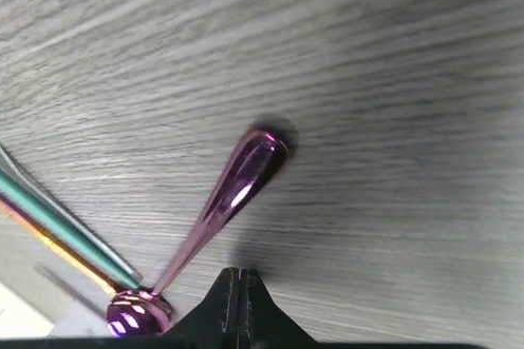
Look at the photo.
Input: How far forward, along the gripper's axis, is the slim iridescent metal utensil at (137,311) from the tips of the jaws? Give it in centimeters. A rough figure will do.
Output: About 2 centimeters
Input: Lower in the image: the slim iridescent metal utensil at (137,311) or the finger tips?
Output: The slim iridescent metal utensil at (137,311)
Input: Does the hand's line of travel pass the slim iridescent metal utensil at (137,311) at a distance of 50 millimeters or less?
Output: Nope
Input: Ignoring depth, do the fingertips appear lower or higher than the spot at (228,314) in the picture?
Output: Higher
